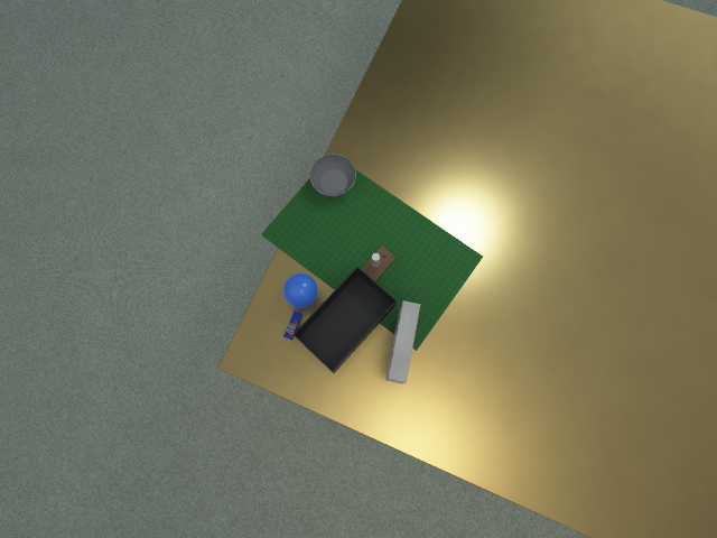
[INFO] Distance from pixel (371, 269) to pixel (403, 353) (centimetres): 19.4cm
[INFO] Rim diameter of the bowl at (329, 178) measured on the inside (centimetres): 9.1cm
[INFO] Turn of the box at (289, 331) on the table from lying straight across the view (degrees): 69°
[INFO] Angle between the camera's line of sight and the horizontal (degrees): 74°
